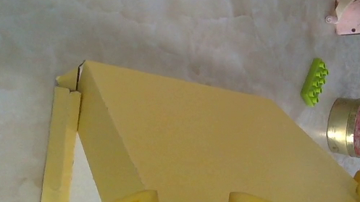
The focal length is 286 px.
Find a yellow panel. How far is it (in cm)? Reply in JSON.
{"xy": [204, 135], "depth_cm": 16.5}
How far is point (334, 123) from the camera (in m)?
0.457
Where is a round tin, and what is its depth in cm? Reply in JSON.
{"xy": [350, 126], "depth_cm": 43.9}
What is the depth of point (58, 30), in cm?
16.9
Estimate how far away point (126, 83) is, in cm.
16.5
